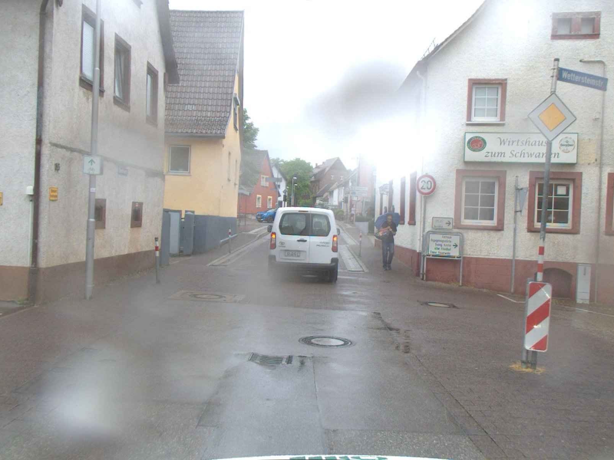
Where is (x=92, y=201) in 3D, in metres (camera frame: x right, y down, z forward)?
(-3.70, -0.47, 10.68)

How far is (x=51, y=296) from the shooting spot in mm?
10168

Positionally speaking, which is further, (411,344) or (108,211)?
(108,211)

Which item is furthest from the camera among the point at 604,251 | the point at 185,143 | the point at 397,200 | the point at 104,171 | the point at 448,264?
the point at 185,143

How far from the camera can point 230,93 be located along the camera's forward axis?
27.3 metres

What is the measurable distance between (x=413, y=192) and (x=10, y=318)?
14.1 meters

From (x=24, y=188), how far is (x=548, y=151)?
13.3 m

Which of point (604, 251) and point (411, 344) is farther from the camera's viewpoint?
point (604, 251)

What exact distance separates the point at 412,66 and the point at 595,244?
39.0 ft

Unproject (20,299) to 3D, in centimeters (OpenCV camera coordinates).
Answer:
(-462, 106, 1000)

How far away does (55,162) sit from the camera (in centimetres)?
1007

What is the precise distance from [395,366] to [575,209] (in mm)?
11811

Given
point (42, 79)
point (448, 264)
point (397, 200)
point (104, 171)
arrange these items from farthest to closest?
point (397, 200) > point (104, 171) > point (42, 79) > point (448, 264)

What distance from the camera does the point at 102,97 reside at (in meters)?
12.1

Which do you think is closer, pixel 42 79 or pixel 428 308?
pixel 428 308

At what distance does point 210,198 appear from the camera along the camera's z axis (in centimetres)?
2596

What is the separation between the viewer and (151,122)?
15504 mm

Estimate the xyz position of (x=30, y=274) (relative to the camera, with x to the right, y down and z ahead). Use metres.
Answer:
(-4.46, 0.68, 9.99)

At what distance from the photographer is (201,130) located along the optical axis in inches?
1010

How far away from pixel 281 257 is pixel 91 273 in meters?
5.36

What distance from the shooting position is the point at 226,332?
8535 mm

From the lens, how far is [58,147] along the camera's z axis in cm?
1013

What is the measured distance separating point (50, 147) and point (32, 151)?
0.30 metres
